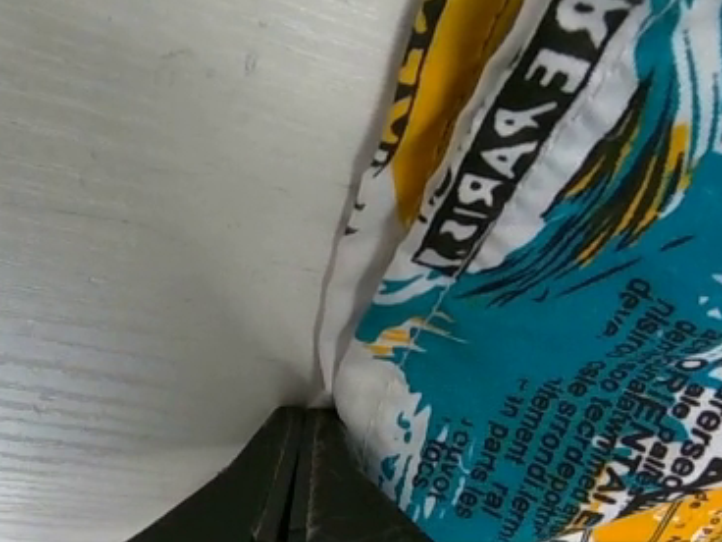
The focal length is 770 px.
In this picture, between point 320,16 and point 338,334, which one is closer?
point 320,16

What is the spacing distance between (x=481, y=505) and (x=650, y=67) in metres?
0.081

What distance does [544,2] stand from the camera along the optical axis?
87 millimetres

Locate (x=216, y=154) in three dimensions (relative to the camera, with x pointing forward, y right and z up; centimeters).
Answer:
(10.2, -1.9, 1.5)

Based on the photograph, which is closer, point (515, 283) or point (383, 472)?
point (515, 283)

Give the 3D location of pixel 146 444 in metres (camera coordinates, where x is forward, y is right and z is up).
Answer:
(0.140, -0.041, -0.033)

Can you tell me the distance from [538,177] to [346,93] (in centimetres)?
2.7

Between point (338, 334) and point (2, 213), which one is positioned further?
point (338, 334)

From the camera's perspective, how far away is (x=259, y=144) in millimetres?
102

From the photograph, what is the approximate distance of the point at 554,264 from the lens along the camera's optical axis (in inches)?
4.19

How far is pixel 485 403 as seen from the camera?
12.3 centimetres

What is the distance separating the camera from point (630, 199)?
3.95 inches

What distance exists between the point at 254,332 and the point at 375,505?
0.146 ft

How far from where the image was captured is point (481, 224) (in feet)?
0.339

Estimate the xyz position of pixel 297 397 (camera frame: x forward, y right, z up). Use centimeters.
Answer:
(13.8, -1.2, -2.4)

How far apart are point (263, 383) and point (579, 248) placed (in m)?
0.060

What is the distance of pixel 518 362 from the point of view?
119mm

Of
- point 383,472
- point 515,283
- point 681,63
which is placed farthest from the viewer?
point 383,472

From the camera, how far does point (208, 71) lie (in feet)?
0.310

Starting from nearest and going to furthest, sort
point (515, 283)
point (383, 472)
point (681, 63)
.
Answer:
point (681, 63) < point (515, 283) < point (383, 472)

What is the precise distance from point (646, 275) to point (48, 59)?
0.083m

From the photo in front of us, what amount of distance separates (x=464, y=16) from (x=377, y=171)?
0.024 metres

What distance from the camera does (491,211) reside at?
10.2 centimetres
